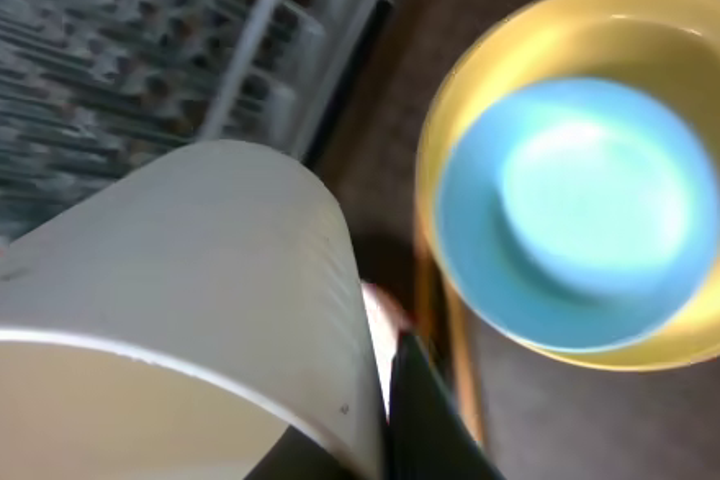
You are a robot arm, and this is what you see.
1. Does the blue bowl near [581, 207] surpass 200 millimeters in width?
No
2. What distance separates the blue bowl near [581, 207] from the yellow plate near [661, 36]?
About 91 millimeters, straight-line.
3. camera to the yellow plate near [661, 36] distance pls
I'd estimate 256 millimeters.
